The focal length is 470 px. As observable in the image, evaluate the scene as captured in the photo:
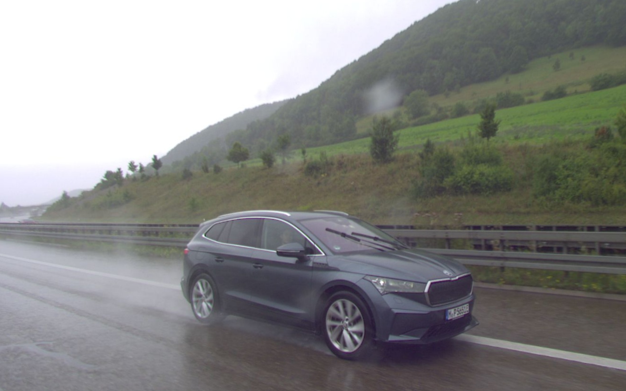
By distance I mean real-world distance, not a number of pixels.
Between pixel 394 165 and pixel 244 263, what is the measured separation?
1851 inches

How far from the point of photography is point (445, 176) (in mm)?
39510

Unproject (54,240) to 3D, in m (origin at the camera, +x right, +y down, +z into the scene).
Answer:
(-16.10, 2.75, 30.94)

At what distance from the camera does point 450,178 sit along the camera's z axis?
38.8 meters

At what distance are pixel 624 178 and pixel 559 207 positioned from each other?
4.17m

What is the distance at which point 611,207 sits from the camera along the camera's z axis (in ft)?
90.8

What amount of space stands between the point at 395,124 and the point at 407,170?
7.47m

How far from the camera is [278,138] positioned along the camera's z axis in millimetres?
72169

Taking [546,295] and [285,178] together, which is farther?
[285,178]

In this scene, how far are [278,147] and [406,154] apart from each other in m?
24.4

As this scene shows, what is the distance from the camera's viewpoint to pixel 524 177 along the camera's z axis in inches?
1403

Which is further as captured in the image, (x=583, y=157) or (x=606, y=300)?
(x=583, y=157)

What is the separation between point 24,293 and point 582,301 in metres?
11.1

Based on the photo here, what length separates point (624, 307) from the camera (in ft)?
25.3

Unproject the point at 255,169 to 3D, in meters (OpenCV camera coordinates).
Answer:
(-8.78, -3.88, 75.04)

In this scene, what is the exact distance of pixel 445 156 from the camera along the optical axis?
39.7 m

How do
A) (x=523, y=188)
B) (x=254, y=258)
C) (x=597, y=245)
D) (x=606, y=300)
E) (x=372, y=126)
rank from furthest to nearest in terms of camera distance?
(x=372, y=126)
(x=523, y=188)
(x=597, y=245)
(x=606, y=300)
(x=254, y=258)

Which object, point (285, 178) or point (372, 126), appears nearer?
point (372, 126)

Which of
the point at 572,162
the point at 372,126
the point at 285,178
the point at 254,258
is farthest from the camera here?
the point at 285,178

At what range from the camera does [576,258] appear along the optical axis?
8364 mm

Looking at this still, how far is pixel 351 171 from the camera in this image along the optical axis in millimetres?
56376

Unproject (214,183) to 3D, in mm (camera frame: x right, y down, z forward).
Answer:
(-16272, -1806, 80850)

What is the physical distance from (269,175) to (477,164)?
38.2 meters
